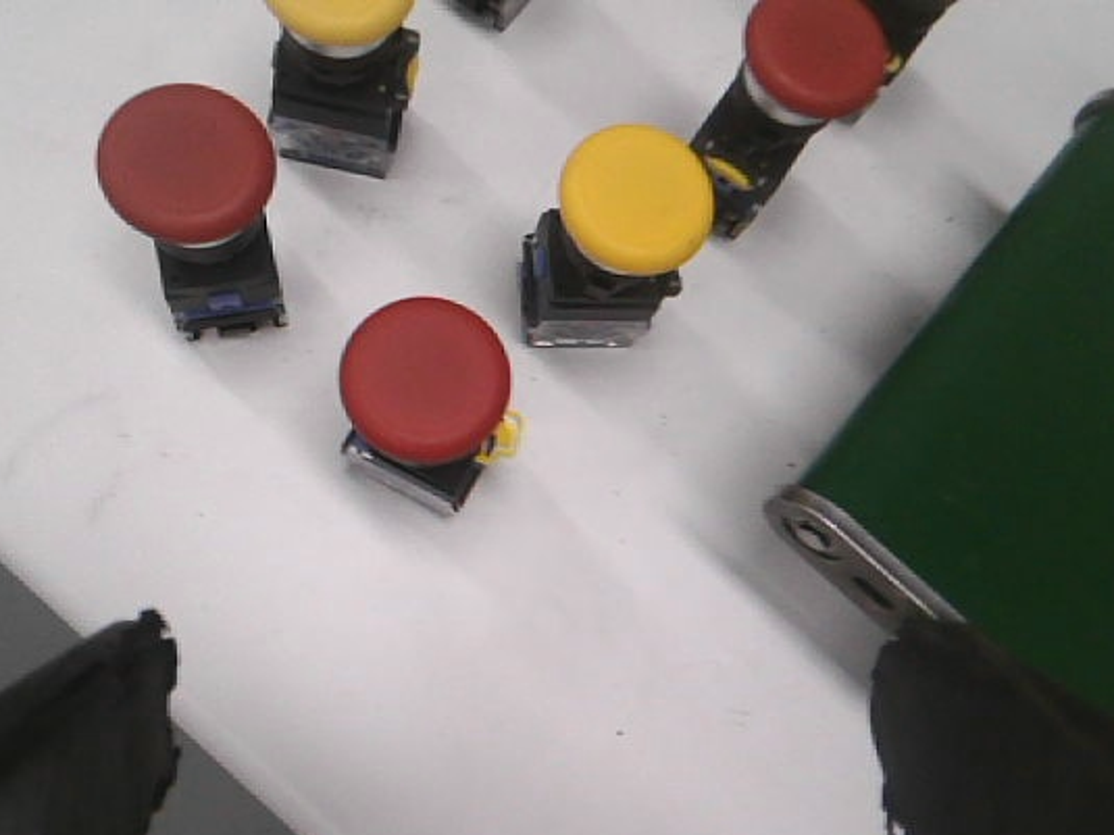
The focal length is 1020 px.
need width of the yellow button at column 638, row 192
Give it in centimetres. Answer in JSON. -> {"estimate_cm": 3.7}
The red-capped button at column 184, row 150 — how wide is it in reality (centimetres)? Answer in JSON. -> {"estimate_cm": 3.7}
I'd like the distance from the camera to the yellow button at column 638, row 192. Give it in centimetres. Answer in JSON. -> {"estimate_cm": 24.2}
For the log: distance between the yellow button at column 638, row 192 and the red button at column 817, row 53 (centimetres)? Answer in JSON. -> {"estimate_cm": 6.3}
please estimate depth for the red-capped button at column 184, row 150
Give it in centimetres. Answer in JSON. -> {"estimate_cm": 22.5}
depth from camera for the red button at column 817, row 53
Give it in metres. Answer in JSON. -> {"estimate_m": 0.259}
